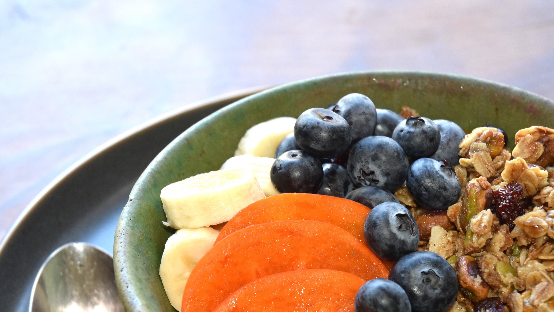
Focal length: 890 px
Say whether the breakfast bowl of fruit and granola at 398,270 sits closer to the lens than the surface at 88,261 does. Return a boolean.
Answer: True
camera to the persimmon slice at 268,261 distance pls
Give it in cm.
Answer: 25.3 cm.
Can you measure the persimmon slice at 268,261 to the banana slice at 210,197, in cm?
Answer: 2.8 cm.
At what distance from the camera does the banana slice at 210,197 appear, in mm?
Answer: 262 mm.
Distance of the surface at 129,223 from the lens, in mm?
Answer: 255 mm.
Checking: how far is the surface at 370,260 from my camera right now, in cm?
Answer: 26.0 cm.
